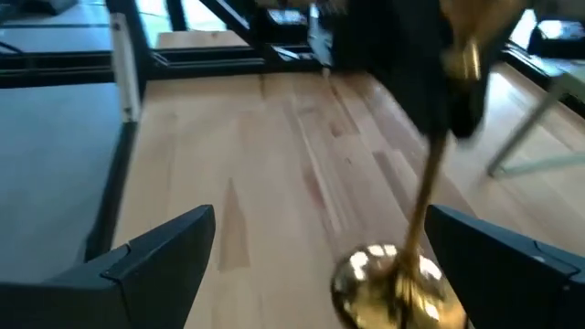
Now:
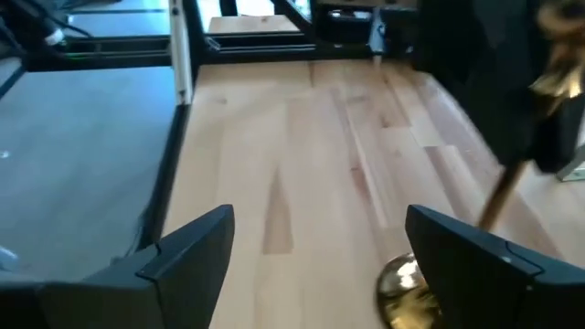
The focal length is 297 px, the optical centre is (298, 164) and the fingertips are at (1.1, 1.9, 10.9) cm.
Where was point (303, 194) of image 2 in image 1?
[259, 205]
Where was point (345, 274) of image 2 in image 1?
[303, 279]
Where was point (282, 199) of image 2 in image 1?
[238, 211]
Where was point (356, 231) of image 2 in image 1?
[311, 238]
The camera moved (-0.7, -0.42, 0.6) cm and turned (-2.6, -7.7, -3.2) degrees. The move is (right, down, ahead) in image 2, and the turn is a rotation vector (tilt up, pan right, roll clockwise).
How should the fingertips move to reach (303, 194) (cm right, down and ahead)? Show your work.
Match in image 1: (259, 205)
Lens distortion: small
Without the rotation = (259, 205) rotated by (2.6, 7.7, 3.2) degrees = (297, 190)
Disparity in x = 297 − 303 = -6 px, too small to triangulate
Depth ≈ 33.9 cm
Right of the camera ≈ 0.7 cm
Down from the camera ≈ 3.3 cm
Offset = (right, down, depth) − fingertips = (0.7, 3.3, 33.9) − (1.1, 1.9, 10.9) = (-0.4, 1.4, 23.0) cm
If I closed now, would that point be between the fingertips? no
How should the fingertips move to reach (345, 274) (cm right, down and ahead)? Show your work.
Match in image 1: (303, 279)
Lens distortion: small
Without the rotation = (303, 279) rotated by (2.6, 7.7, 3.2) degrees = (337, 266)
Disparity in x = 337 − 345 = -8 px, too small to triangulate
Depth ≈ 28.0 cm
Right of the camera = (x − centre x) × depth / focal length = (345 − 298) × 28.0 / 297 = 4.4 cm
Down from the camera = (y − centre y) × depth / focal length = (274 − 164) × 28.0 / 297 = 10.4 cm
Offset = (right, down, depth) − fingertips = (4.4, 10.4, 28.0) − (1.1, 1.9, 10.9) = (3.3, 8.5, 17.1) cm
If I closed now, would that point be between the fingertips? no
